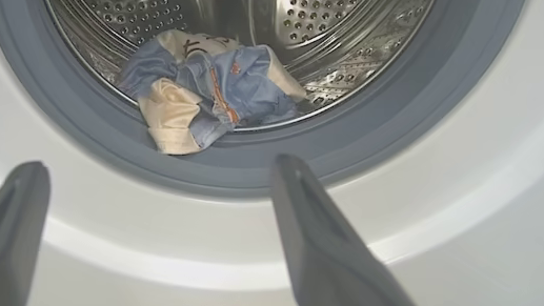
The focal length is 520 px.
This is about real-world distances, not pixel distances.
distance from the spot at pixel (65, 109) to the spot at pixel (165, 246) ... 14.1cm
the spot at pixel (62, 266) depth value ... 39.1cm
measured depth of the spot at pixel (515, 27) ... 35.1cm
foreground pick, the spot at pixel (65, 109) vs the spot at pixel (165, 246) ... The spot at pixel (65, 109)
